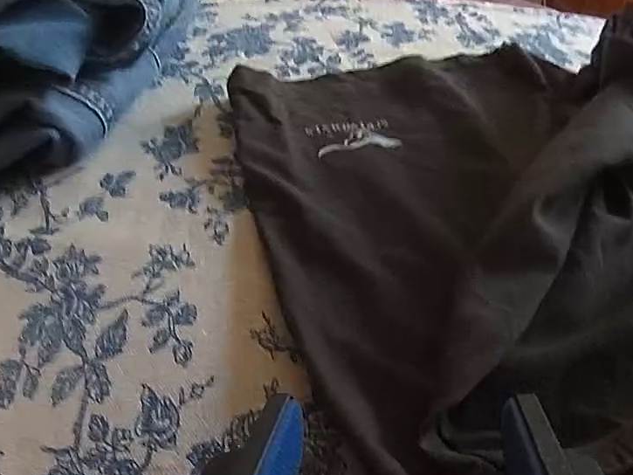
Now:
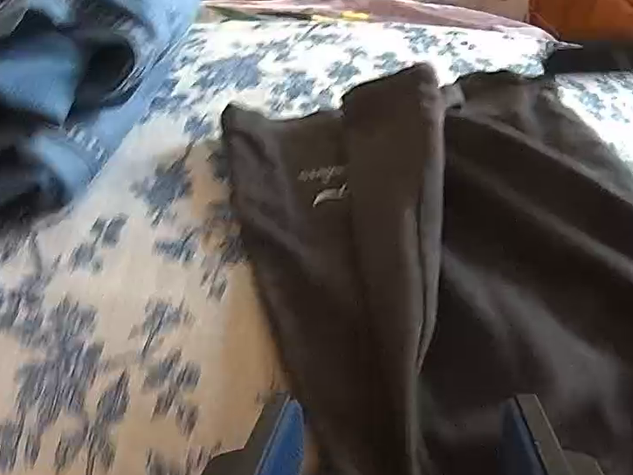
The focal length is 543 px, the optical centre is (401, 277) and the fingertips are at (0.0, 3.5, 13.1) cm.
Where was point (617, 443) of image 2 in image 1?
[626, 384]
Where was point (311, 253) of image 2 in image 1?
[315, 203]
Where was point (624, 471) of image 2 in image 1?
out of view
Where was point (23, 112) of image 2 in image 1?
[35, 69]
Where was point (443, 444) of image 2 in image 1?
[443, 383]
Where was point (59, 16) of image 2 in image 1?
out of view
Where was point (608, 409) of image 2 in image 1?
[619, 354]
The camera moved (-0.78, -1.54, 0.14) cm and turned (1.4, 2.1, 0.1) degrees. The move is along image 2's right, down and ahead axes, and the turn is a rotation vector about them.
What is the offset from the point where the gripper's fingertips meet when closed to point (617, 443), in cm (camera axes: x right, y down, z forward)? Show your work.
Same point in image 1: (626, 384)
Lens distortion: too large to triangulate
Depth by eye: about 15.8 cm
Right of the camera: about 6.9 cm
Down from the camera: about 5.3 cm
From the fingertips = (right, down, depth) - fingertips = (6.9, 5.3, 15.8) - (0.0, 3.5, 13.1) = (6.9, 1.8, 2.7) cm
Between the fingers? no
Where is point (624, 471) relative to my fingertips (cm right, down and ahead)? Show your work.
Same point in image 1: out of view, so can't triangulate
Depth by eye: about 15.1 cm
Right of the camera: about 7.0 cm
Down from the camera: about 6.0 cm
From the fingertips = (right, down, depth) - fingertips = (7.0, 6.0, 15.1) - (0.0, 3.5, 13.1) = (7.0, 2.5, 2.0) cm
Between the fingers? no
